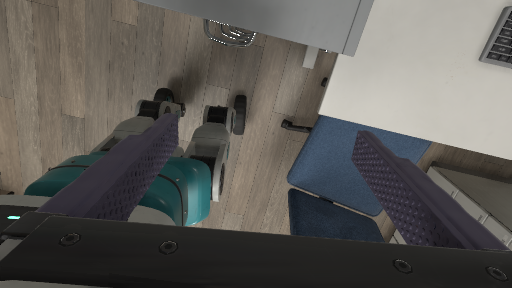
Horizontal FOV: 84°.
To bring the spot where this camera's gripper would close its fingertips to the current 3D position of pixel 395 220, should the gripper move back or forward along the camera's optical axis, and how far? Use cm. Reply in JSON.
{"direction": "back", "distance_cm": 6.6}

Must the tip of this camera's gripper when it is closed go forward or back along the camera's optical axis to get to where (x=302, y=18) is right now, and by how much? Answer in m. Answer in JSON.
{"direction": "forward", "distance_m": 0.268}

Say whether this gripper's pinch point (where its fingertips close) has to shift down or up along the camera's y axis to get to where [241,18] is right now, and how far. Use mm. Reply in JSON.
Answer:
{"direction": "up", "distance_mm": 206}

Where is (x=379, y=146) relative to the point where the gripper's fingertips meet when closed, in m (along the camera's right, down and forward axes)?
(0.069, 0.006, -0.032)

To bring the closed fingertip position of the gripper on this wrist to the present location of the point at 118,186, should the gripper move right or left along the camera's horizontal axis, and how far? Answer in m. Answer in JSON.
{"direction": "left", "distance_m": 0.065}

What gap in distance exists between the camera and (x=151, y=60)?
1.48 m

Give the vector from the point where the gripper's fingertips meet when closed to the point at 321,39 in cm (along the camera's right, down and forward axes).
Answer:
(10.5, -17.5, 28.0)

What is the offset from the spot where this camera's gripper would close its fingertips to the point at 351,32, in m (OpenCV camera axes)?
(0.155, -0.185, 0.275)

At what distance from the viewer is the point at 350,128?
1.11 metres

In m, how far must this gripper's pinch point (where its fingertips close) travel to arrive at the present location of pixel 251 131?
1.42

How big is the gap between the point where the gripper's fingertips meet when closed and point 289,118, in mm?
1398

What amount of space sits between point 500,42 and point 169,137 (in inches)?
35.17

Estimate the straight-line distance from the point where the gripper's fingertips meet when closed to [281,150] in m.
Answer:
1.46

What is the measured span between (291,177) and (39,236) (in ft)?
3.85

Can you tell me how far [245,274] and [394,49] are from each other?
2.703 ft

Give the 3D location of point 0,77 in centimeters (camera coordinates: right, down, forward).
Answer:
(-137.6, -35.8, 152.8)

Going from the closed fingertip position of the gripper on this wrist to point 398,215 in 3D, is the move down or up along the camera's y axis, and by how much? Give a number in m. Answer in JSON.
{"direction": "down", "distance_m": 0.040}

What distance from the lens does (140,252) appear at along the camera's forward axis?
68mm

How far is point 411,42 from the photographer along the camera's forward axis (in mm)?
740

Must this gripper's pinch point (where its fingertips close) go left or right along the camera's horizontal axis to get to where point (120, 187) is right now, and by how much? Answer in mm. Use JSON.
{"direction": "left", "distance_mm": 65}
